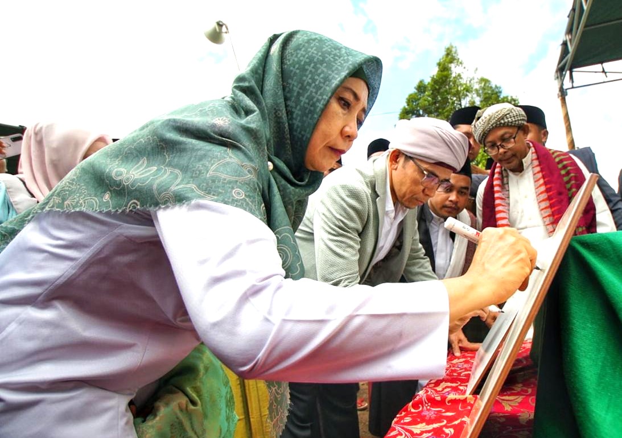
Of the gray blazer at (357,231) and the surface at (33,291), the more distant from the viewpoint is the gray blazer at (357,231).
Between the white turban cap at (431,141) and the surface at (436,229), the one that lies farther from the camera is the surface at (436,229).
Comparing the surface at (204,304) with the eyeglasses at (432,178), the nearer to the camera is the surface at (204,304).
The camera is separated from the surface at (220,269) by 0.90 m.
The distance of the eyeglasses at (432,178) from the gray blazer at (357,231) is about 0.31 m.
